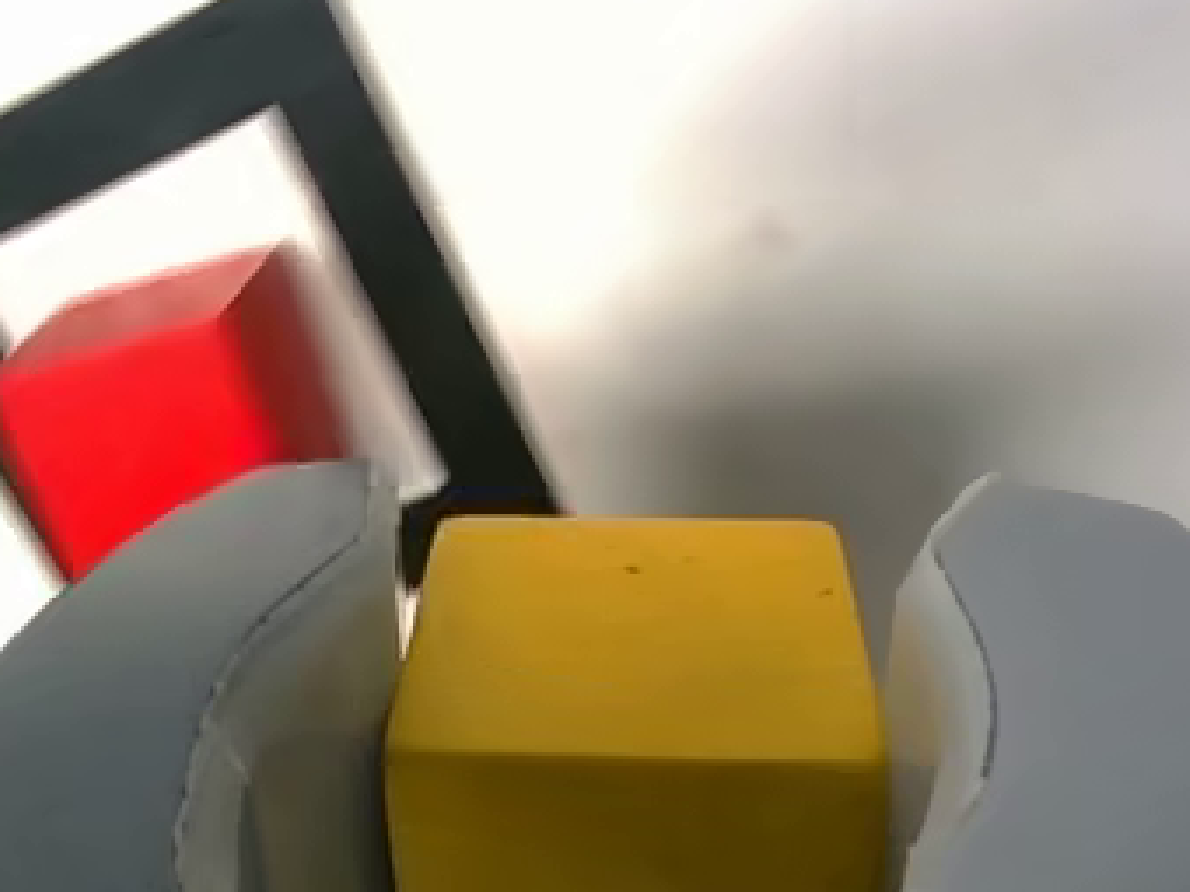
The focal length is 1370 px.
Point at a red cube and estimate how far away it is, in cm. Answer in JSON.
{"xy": [166, 386], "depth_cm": 19.9}
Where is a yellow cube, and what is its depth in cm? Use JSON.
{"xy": [638, 816], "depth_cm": 10.6}
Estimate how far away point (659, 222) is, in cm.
21.7
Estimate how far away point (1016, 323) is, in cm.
21.7
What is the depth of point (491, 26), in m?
0.206
